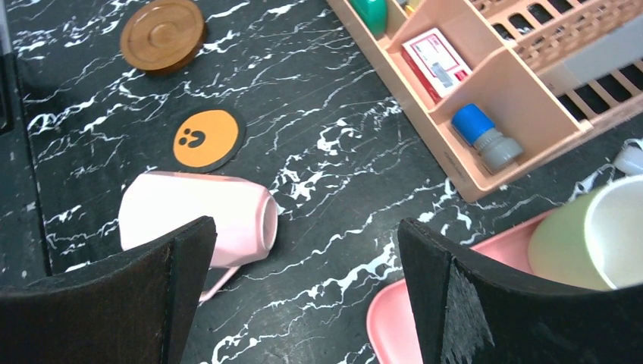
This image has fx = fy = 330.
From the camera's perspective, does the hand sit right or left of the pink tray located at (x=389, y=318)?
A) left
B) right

A)

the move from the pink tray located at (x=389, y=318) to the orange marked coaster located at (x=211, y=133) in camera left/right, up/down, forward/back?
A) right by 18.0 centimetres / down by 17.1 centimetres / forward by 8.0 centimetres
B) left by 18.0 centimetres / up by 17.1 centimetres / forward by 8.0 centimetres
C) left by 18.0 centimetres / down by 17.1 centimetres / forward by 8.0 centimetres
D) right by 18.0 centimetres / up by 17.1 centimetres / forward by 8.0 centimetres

B)

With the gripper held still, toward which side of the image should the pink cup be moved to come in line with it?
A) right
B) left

A)

